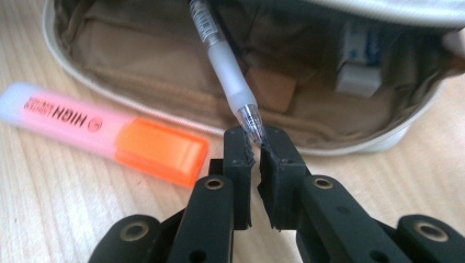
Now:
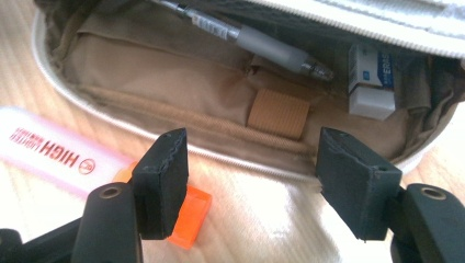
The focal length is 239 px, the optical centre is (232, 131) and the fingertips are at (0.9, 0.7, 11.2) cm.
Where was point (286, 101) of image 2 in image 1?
[274, 79]
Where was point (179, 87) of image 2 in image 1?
[176, 67]
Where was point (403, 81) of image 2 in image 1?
[391, 60]
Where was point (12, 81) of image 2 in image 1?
[25, 61]
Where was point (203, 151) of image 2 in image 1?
[196, 125]
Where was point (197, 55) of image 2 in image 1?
[194, 38]
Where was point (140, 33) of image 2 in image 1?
[141, 18]
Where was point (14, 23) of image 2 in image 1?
[28, 9]
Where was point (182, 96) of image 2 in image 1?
[178, 76]
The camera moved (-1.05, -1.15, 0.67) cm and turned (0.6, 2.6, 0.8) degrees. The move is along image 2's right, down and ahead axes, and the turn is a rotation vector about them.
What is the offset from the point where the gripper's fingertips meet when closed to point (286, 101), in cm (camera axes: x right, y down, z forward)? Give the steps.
Match in image 1: (274, 79)
Lens distortion: small
Without the rotation = (274, 79) rotated by (-0.6, -2.6, -0.8) degrees = (262, 81)
Disparity in x = 262 - 286 = -24 px
Pixels from centre = 262 - 232 = 30 px
Depth = (focal length * move right - pixels from centre * move ahead) / disparity = (239 * (-1.05) - 30 * 0.67) / (-24) = (-250.95 - 20.1) / (-24) = -271.05 / (-24) = 11.3 cm
Right of the camera = (x - centre x) * depth / focal length = (286 - 232) * 11.3 / 239 = 2.6 cm
Down from the camera = (y - centre y) * depth / focal length = (101 - 131) * 11.3 / 239 = -1.4 cm
From the fingertips = (right, down, depth) - fingertips = (2.6, -1.4, 11.3) - (0.9, 0.7, 11.2) = (1.7, -2.1, 0.1) cm
Is that point where the fingertips would close? no
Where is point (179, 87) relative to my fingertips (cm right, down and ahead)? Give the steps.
Match in image 1: (176, 67)
Lens distortion: small
Without the rotation = (176, 67) rotated by (-0.6, -2.6, -0.8) degrees = (164, 70)
Disparity in y = 70 - 87 = -17 px
Pixels from centre = 70 - 131 = -61 px
Depth = (focal length * move down - pixels from centre * move ahead) / disparity = (239 * (-1.15) - (-61) * 0.67) / (-17) = (-274.85 - (-40.87)) / (-17) = -233.98 / (-17) = 13.8 cm
Right of the camera = (x - centre x) * depth / focal length = (179 - 232) * 13.8 / 239 = -3.1 cm
Down from the camera = (y - centre y) * depth / focal length = (87 - 131) * 13.8 / 239 = -2.5 cm
From the fingertips = (right, down, depth) - fingertips = (-3.1, -2.5, 13.8) - (0.9, 0.7, 11.2) = (-4.0, -3.2, 2.6) cm
Is that point where the fingertips would close? no
